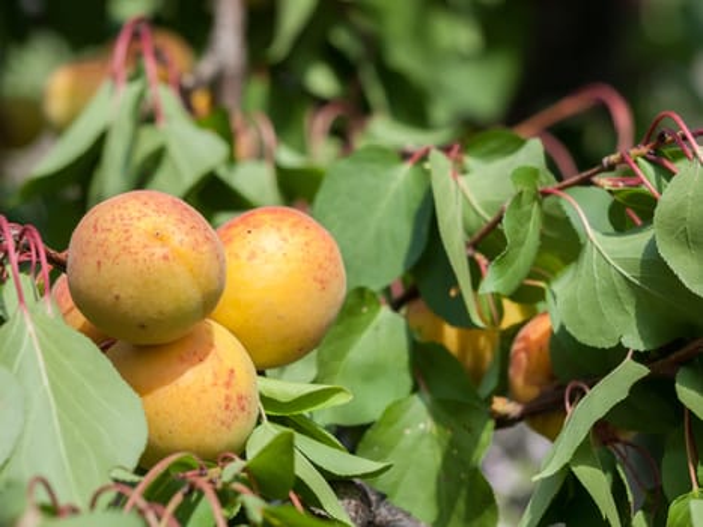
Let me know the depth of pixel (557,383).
~0.658 m.

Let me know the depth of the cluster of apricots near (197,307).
~0.561 m.

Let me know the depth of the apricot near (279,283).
~0.595 m.

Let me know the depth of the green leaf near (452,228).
~0.658 m.

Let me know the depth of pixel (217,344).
~0.575 m.

